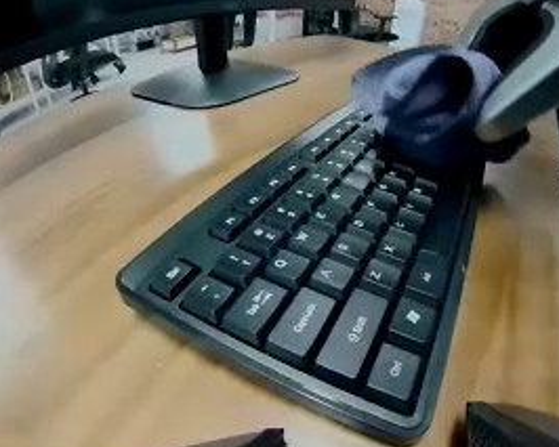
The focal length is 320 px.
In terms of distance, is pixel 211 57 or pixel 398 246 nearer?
pixel 398 246

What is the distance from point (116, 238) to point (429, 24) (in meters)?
4.25

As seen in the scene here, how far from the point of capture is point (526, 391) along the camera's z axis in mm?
98

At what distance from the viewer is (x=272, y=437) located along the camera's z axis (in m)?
0.10

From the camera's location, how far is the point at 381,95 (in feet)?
0.58

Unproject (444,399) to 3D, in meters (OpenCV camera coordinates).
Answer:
(0.064, 0.072, 0.104)

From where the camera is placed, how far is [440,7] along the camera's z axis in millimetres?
3040

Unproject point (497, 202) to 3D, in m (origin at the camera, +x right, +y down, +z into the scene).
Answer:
(0.164, -0.020, 0.205)

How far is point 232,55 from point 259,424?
2.026ft

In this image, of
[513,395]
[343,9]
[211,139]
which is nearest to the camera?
[513,395]

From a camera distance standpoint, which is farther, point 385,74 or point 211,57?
point 211,57

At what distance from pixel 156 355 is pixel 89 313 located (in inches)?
1.98

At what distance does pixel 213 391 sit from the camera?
0.12m

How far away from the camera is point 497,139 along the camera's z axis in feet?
0.53

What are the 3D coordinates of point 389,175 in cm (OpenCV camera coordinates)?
(7.2, -3.4, 20.1)

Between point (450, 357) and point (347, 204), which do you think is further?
point (347, 204)

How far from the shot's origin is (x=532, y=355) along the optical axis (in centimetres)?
10.9

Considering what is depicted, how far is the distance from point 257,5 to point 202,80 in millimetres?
123

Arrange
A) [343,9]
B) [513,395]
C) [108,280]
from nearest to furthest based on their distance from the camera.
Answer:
[513,395] < [108,280] < [343,9]

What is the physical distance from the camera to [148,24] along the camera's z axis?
0.31 metres

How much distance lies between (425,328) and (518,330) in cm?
6.1

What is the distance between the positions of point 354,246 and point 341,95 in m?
0.30

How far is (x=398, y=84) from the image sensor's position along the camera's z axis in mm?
166
